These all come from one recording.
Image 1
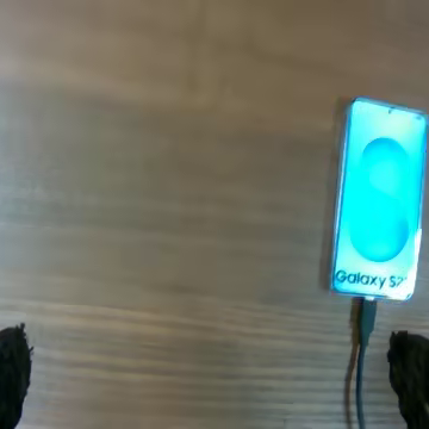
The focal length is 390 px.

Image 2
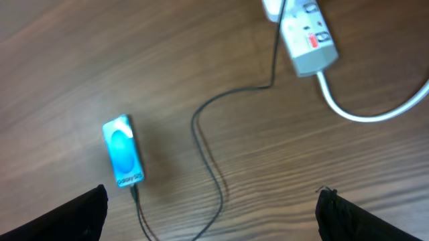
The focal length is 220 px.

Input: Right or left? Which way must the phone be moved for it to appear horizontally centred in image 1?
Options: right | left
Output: left
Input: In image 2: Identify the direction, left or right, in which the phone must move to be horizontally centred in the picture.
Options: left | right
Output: right
